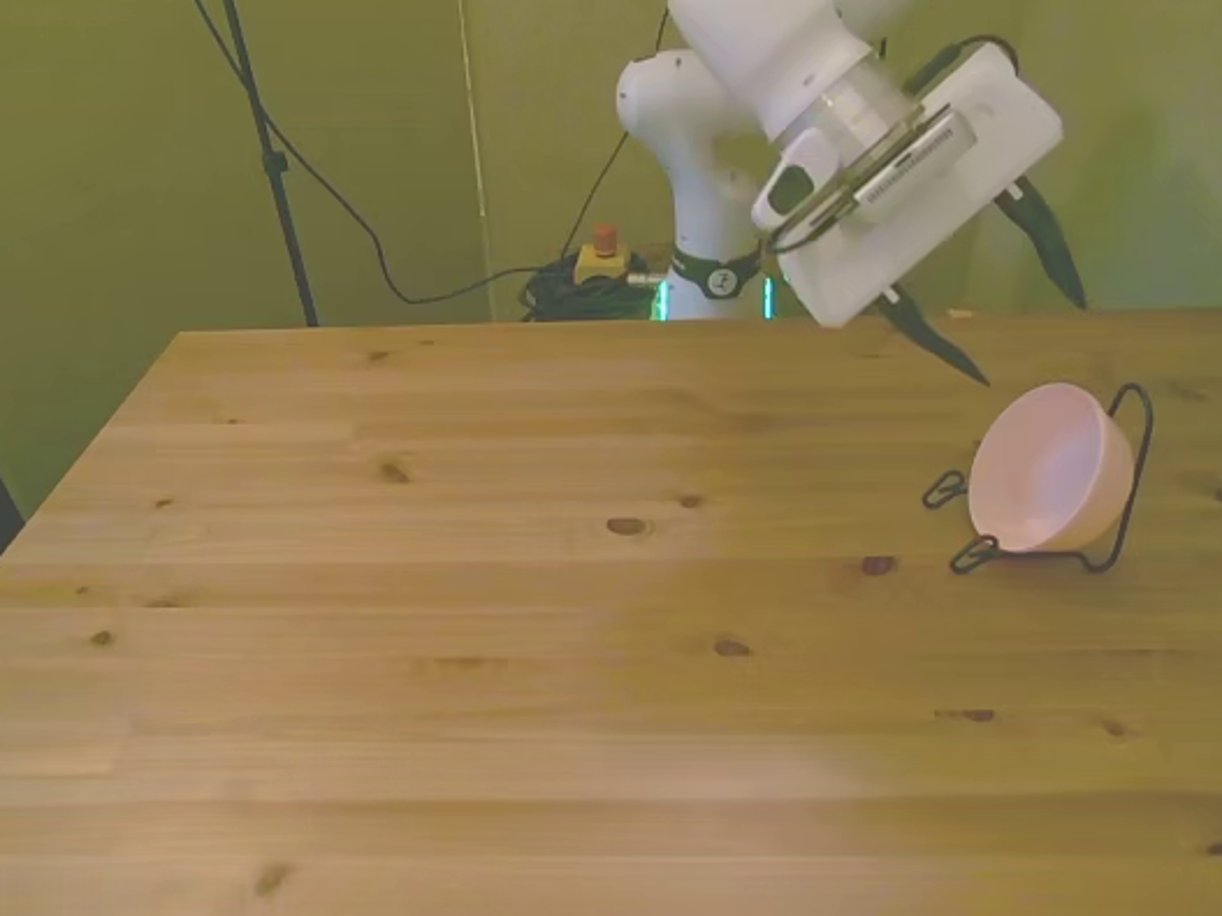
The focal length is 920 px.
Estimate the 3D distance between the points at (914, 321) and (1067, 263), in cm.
10.1
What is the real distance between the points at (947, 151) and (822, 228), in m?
0.091
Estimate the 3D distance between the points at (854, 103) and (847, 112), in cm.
0.7
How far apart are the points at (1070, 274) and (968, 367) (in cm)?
8.6
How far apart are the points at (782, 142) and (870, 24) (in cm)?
10.9
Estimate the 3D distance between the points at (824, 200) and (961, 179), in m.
0.088
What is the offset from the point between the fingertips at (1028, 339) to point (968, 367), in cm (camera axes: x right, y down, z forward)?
-4.1, 1.9, -0.1
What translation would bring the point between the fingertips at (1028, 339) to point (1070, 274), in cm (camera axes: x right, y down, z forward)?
1.7, -4.1, -2.2
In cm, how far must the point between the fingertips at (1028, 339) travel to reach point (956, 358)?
5.1
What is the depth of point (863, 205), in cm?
60.9
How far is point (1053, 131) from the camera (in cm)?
58.1
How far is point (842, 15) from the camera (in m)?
0.620
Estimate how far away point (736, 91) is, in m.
0.607
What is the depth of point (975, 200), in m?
0.596
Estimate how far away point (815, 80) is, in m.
0.574
